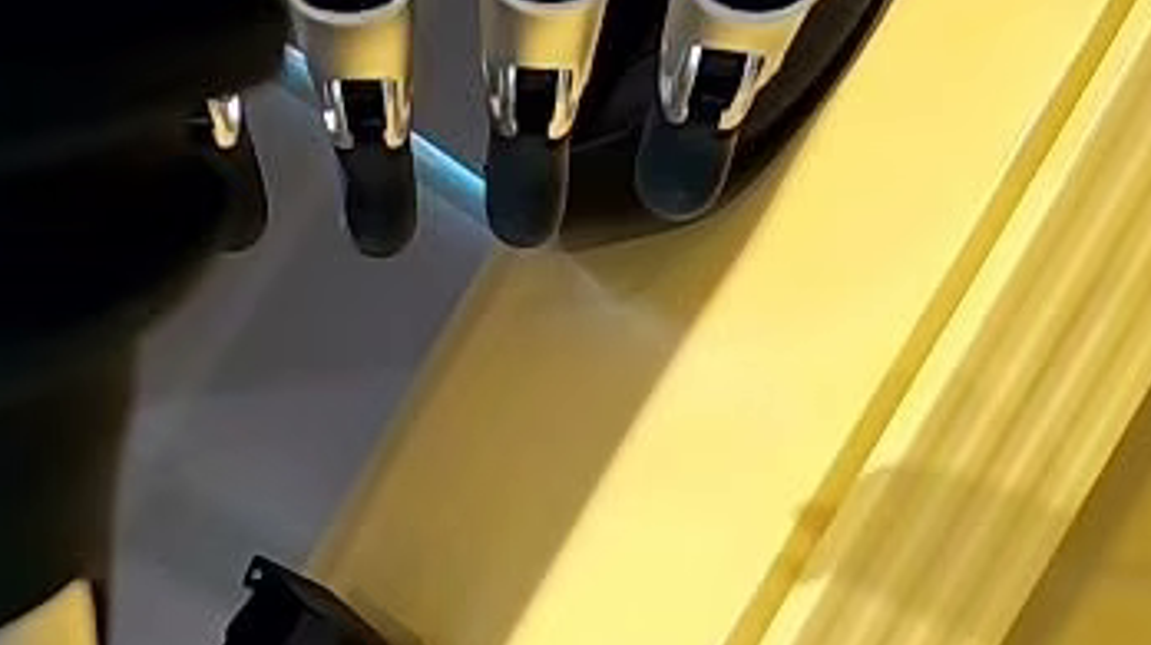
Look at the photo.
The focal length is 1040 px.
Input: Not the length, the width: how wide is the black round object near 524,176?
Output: about 0.6 inches
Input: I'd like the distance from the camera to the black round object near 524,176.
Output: about 7.3 inches
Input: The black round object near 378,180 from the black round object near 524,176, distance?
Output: about 1.0 inches
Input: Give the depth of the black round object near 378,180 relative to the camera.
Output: about 7.2 inches
